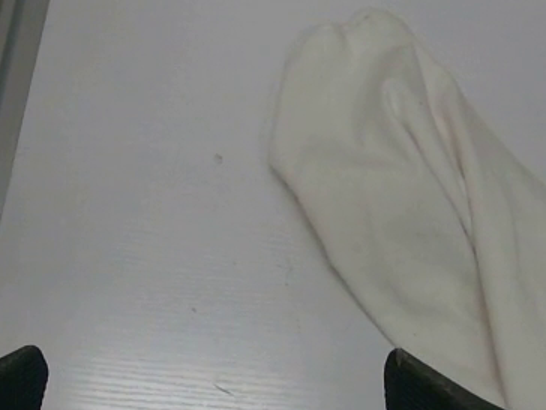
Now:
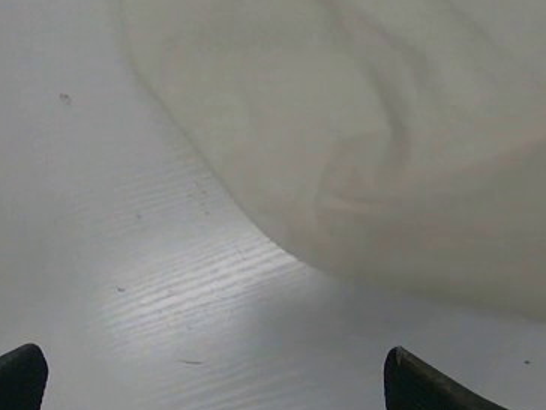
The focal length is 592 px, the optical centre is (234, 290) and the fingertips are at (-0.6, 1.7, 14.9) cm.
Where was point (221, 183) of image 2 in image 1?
[316, 258]
